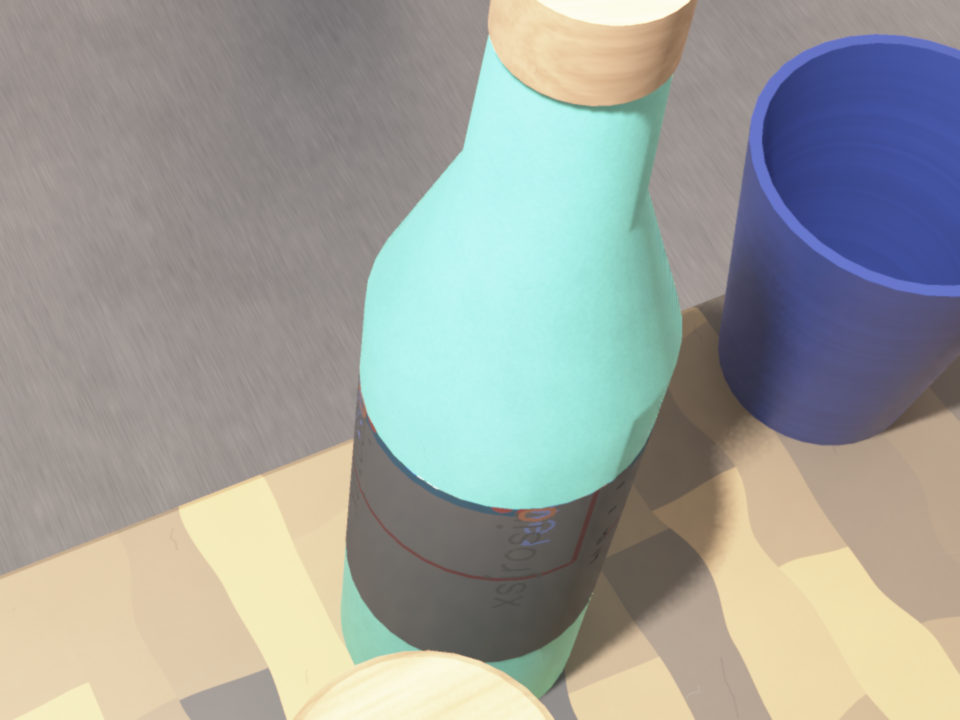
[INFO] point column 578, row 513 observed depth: 34.1 centimeters
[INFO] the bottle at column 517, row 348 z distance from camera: 29.9 centimeters
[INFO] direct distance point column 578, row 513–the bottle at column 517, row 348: 5.4 centimeters
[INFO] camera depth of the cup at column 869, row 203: 48.3 centimeters
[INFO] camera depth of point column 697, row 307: 50.4 centimeters
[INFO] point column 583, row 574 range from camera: 37.5 centimeters
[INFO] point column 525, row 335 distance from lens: 29.7 centimeters
